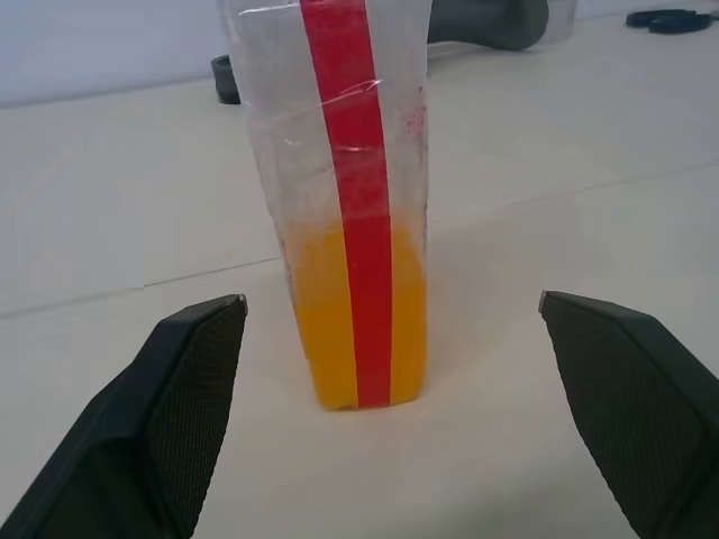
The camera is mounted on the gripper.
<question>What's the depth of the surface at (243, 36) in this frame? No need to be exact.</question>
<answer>Somewhere near 10 cm.</answer>
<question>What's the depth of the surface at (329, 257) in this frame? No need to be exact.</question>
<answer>Somewhere near 13 cm.</answer>
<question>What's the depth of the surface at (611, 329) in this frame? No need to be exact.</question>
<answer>Somewhere near 8 cm.</answer>
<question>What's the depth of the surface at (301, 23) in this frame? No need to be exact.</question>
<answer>Somewhere near 10 cm.</answer>
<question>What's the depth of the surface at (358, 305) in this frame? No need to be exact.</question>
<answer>Somewhere near 14 cm.</answer>
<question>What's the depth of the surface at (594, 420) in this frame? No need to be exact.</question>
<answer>Somewhere near 8 cm.</answer>
